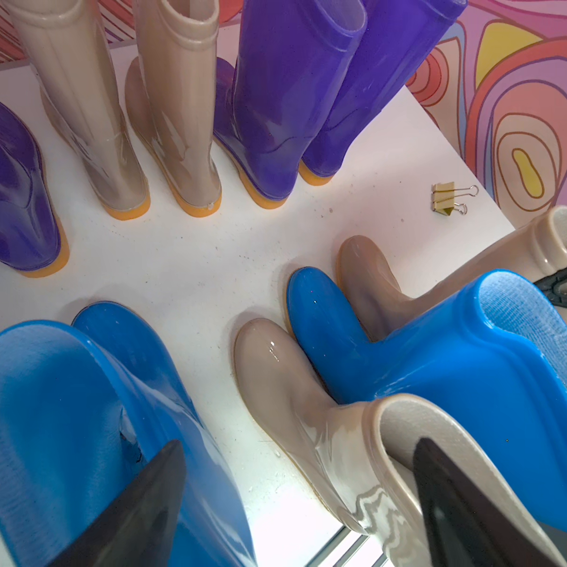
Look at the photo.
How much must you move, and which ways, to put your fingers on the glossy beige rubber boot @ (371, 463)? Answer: Right by 0.032 m / down by 0.044 m / forward by 0.029 m
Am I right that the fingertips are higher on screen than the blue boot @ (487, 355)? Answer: No
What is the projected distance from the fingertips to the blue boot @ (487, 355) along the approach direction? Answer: 0.085 m
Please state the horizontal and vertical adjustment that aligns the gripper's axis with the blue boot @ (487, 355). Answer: Right by 0.111 m / down by 0.033 m
